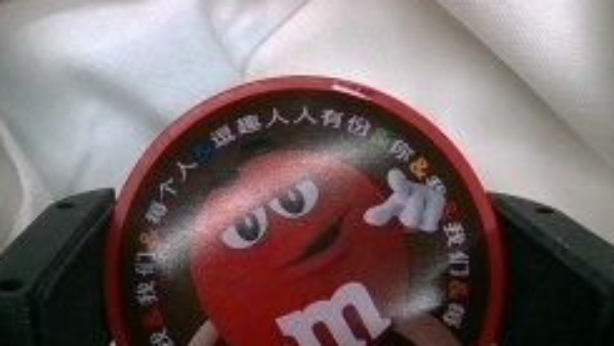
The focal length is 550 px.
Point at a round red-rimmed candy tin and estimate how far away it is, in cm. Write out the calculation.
Position in the image: (307, 259)
Endpoints: (109, 275), (502, 275)
Size in pixels = 502 - 109 = 393 px
Actual size ≈ 5.5 cm
Distance from the camera = focal length · actual size / size in pixels = 550 · 5.5 / 393 = 7.7 cm
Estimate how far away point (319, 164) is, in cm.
7.6
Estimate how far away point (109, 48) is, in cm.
16.7
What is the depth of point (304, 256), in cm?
7.4
